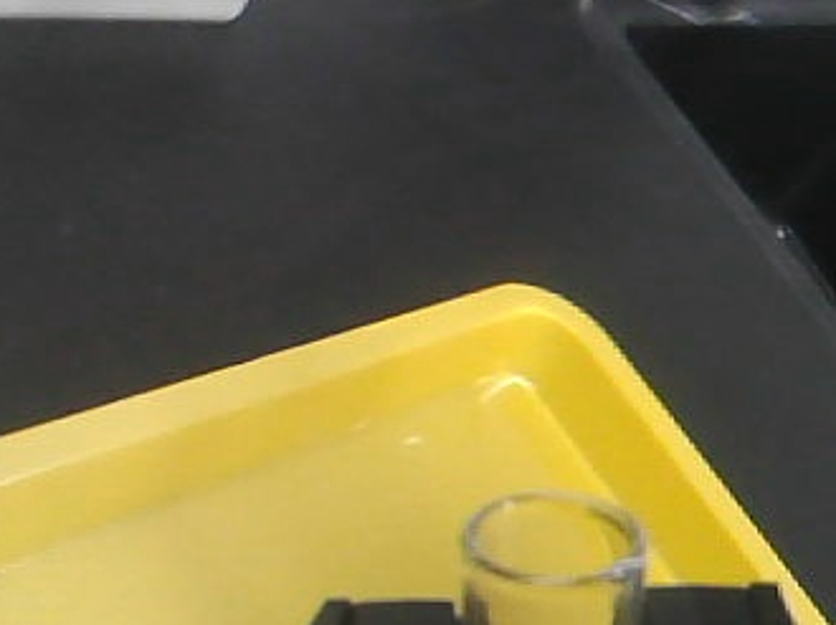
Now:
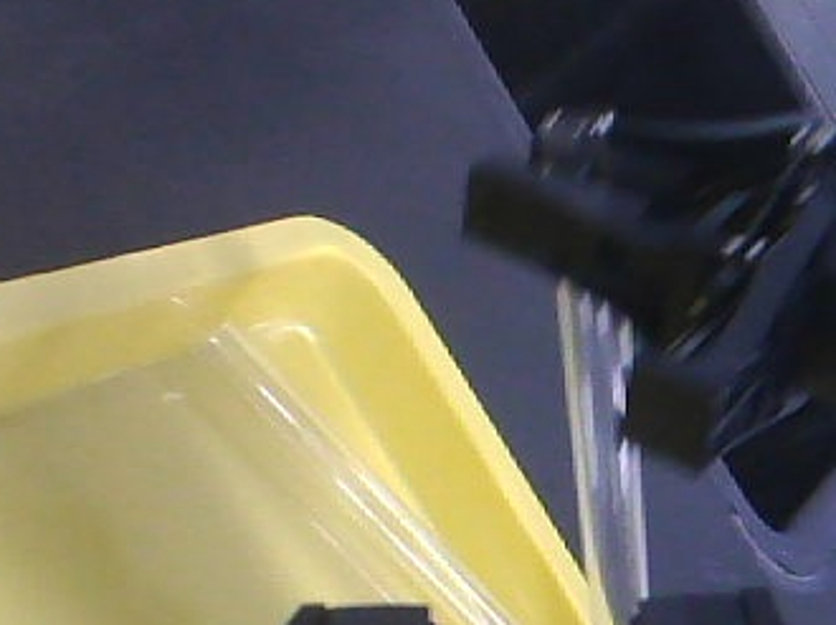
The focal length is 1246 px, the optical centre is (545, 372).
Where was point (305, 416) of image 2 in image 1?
[528, 458]
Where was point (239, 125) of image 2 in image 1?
[471, 230]
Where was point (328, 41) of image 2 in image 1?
[552, 156]
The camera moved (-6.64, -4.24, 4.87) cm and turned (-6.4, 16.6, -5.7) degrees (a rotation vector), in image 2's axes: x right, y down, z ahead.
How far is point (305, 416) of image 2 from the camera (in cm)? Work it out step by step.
Same point in image 1: (528, 458)
Lens distortion: small
Without the rotation = (528, 458) rotated by (6.4, -16.6, 5.7) degrees = (154, 298)
Shift in x = 154 - 305 = -151 px
Pixels from centre = 154 - 545 = -391 px
Depth = (focal length * move right - pixels from centre * move ahead) / shift = (1246 * (-6.64) - (-391) * 4.87) / (-151) = (-8273.44 - (-1904.17)) / (-151) = -6369.27 / (-151) = 42.2 cm
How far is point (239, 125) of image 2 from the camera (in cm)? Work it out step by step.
Same point in image 1: (471, 230)
Lens distortion: small
Without the rotation = (471, 230) rotated by (6.4, -16.6, 5.7) degrees = (110, 46)
Shift in x = 110 - 239 = -129 px
Pixels from centre = 110 - 545 = -435 px
Depth = (focal length * move right - pixels from centre * move ahead) / shift = (1246 * (-6.64) - (-435) * 4.87) / (-129) = (-8273.44 - (-2118.45)) / (-129) = -6154.99 / (-129) = 47.7 cm
